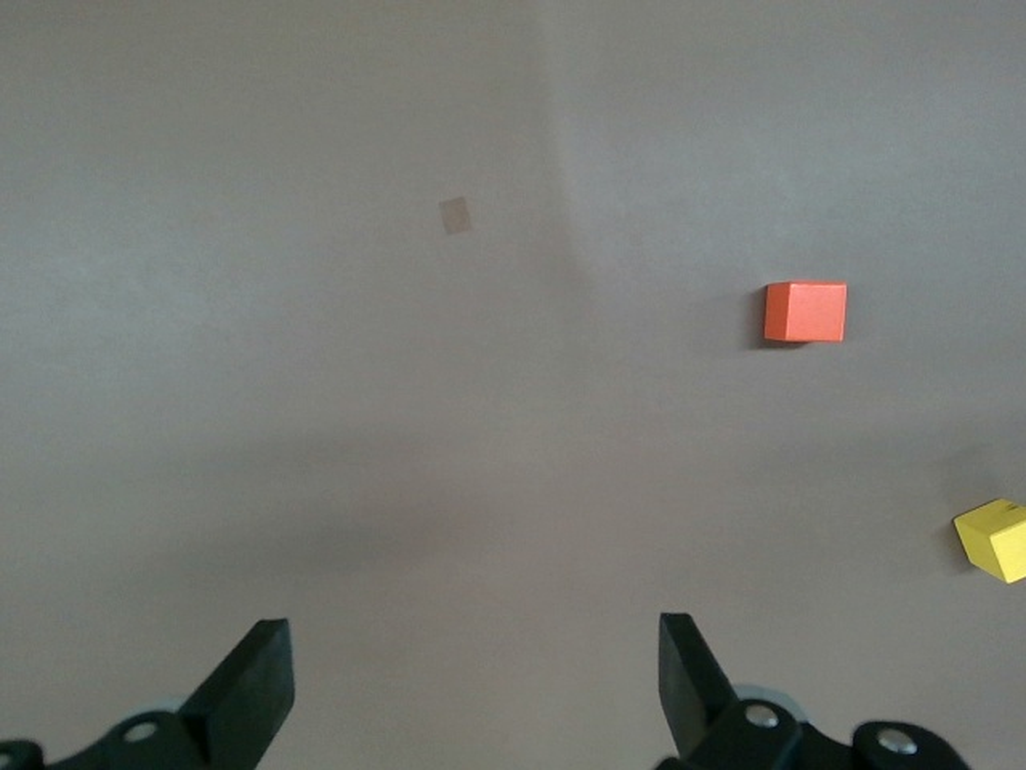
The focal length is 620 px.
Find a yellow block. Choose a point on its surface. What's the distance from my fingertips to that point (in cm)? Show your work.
Where the fingertips would meet: pixel (479, 627), depth ≈ 16.4 cm
Yellow block: pixel (991, 530), depth ≈ 54.8 cm
Forward = object depth − fingertip depth = 54.8 − 16.4 = 38.4 cm
Right of the fingertips ≈ 43.2 cm
Down from the fingertips ≈ 6.1 cm
Distance = √(forward² + right² + down²) = √(38.4² + 43.2² + 6.1²) = 58.1 cm
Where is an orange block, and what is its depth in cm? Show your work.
Location: (803, 308)
Edges: (805, 281), (805, 340)
Span in pixels = 340 − 281 = 59 px
Real span ≈ 4.9 cm
Distance from the camera = focal length × real span / span in pixels = 620 × 4.9 / 59 = 51.5 cm
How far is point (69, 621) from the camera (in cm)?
59.7
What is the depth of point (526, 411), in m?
0.568
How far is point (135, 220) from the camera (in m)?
0.546
